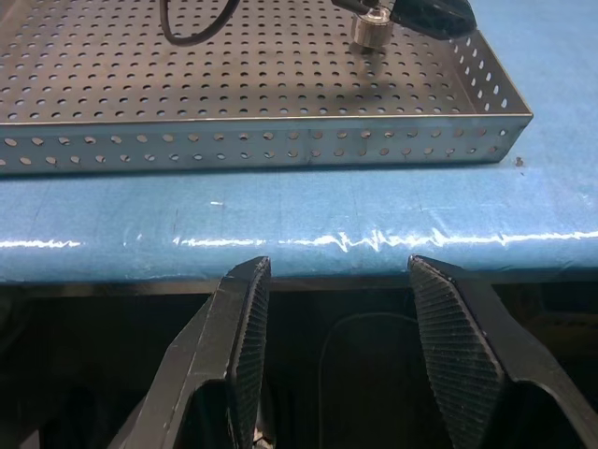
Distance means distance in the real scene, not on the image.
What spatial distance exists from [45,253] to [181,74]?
15.5 cm

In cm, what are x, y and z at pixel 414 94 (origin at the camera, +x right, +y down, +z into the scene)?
(9.2, -9.8, 27.9)

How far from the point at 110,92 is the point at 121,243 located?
4.75 inches

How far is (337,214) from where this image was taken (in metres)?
0.22

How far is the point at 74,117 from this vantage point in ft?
0.80

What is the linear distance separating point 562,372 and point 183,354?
6.5 cm

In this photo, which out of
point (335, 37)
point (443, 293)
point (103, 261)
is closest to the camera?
point (443, 293)

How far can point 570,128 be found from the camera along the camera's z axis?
280mm

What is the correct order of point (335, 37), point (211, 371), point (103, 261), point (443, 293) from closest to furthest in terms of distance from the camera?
point (211, 371) < point (443, 293) < point (103, 261) < point (335, 37)

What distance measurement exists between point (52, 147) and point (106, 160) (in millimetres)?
29

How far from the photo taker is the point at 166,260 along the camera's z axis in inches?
8.06

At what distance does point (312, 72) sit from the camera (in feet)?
0.94

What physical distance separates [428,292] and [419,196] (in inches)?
6.00

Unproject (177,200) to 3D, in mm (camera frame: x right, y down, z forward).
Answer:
(-70, -14, 223)

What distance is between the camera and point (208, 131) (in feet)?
0.70

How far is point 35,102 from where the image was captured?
24.9 centimetres

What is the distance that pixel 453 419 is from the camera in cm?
7.6

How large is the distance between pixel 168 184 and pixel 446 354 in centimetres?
19.3

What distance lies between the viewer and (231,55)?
29.0 cm

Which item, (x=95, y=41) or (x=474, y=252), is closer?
(x=474, y=252)

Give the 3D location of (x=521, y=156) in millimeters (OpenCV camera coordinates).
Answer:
(163, -48, 260)

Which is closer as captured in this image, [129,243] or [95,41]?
[129,243]

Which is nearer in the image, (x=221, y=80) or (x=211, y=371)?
(x=211, y=371)
